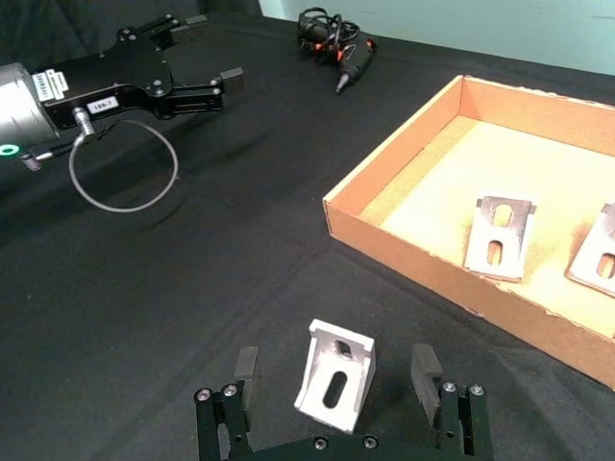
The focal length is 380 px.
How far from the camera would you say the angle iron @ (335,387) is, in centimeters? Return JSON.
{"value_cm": 21.6}

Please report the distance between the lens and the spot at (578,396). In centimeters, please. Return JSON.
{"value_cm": 19.8}

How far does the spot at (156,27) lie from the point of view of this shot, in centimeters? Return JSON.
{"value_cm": 32.0}

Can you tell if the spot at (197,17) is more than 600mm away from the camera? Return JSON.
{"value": false}

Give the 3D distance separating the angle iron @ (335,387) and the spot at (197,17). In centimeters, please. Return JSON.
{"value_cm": 32.2}

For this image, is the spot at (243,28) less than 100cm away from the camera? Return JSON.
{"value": true}

